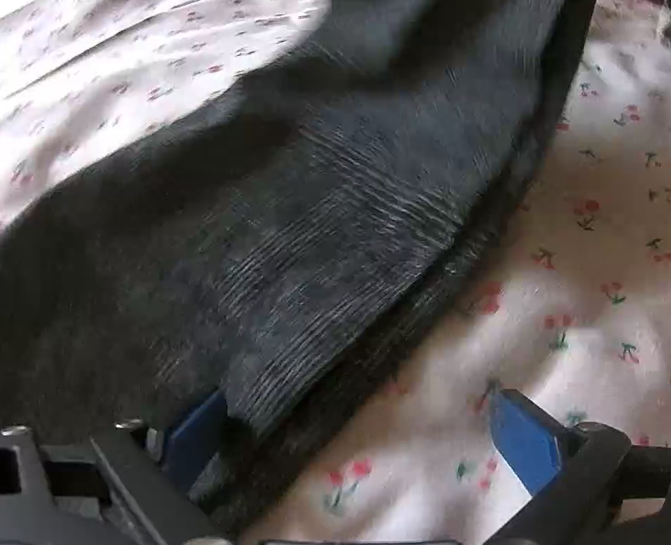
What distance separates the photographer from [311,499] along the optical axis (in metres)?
0.14

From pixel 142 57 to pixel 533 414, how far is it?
0.33 metres

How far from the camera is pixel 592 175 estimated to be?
214 millimetres

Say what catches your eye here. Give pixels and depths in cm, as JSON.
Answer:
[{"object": "bedsheet", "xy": [669, 279], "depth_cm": 17.5}]

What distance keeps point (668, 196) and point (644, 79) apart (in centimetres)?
10.8

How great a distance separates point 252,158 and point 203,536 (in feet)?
0.51

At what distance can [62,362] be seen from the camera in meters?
0.15

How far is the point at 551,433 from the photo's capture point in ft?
0.32

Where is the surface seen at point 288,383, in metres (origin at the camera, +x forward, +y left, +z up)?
(0.147, 0.014, -0.032)

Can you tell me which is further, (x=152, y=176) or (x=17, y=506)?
(x=152, y=176)

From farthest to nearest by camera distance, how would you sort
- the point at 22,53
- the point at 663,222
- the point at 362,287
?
the point at 22,53, the point at 663,222, the point at 362,287

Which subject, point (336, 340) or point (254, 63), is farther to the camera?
point (254, 63)

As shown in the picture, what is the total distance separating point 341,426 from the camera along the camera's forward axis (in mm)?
150

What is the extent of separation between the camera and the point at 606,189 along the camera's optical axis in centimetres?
20.8

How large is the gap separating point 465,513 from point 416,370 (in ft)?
0.15

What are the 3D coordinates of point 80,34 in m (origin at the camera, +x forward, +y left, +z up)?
(0.379, 0.220, 0.203)

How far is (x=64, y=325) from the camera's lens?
15.9 centimetres

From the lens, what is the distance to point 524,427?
0.363ft
